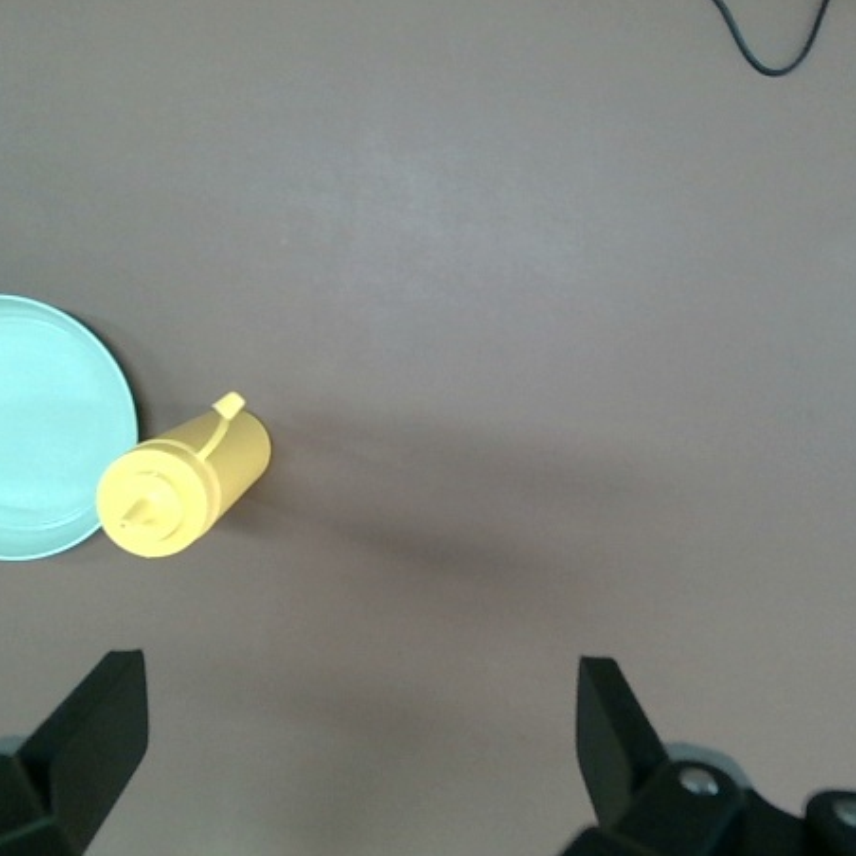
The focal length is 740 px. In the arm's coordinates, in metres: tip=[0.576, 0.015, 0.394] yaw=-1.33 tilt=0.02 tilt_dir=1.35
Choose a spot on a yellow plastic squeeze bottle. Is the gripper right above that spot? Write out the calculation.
Yellow plastic squeeze bottle: pixel (171, 487)
Going straight down, the gripper lands at: (406, 427)
Gap right in the picture ≈ -0.122 m
Gap up in the picture ≈ -0.008 m
Picture right, in the arm's axes = (cos(yaw), sin(yaw)) = (cos(-1.33), sin(-1.33)) = (0.238, -0.971)
Picture up, in the arm's axes = (-sin(yaw), cos(yaw)) = (0.971, 0.238)
Move = gap right × picture right + gap up × picture up = -0.122 × (0.238, -0.971) + (-0.008) × (0.971, 0.238) = (-0.037, 0.117) m
New position = tip + move = (0.576, 0.015) + (-0.037, 0.117) = (0.539, 0.132) m
Length of the move = √((-0.037)² + 0.117²) = 0.123 m
Lined up (within 0.02 m)? 0.123 ≥ 0.02, so no
